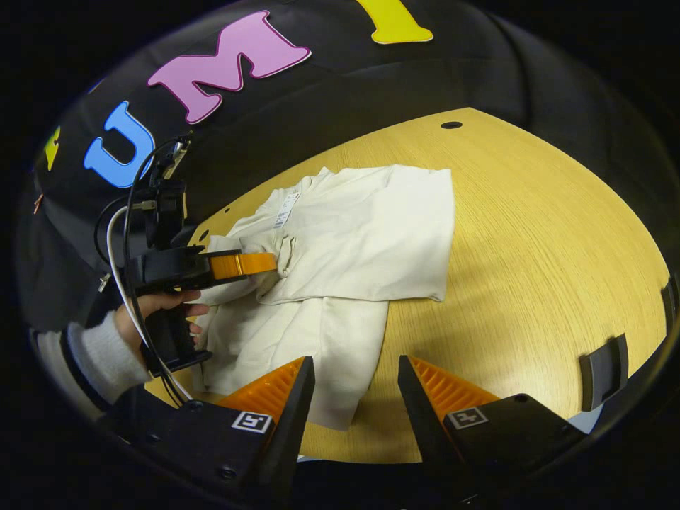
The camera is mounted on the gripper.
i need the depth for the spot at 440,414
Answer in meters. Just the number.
0.069
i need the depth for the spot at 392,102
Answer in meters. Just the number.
0.468
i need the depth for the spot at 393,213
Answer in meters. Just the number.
0.298
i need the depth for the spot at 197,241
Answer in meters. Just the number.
0.674
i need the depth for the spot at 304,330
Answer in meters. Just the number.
0.236
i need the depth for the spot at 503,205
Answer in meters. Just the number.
0.229
